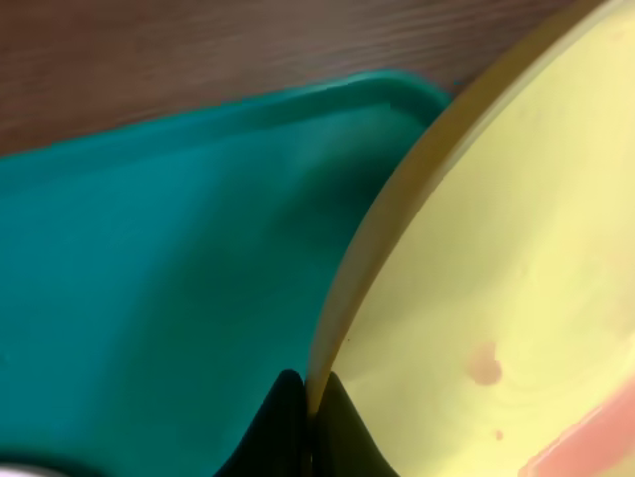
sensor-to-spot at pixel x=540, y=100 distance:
3 in.
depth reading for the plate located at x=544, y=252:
4 in.
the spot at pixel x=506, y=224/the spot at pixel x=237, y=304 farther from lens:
The spot at pixel x=237, y=304.
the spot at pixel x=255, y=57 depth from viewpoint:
9 in.
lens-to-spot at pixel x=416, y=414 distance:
4 in.
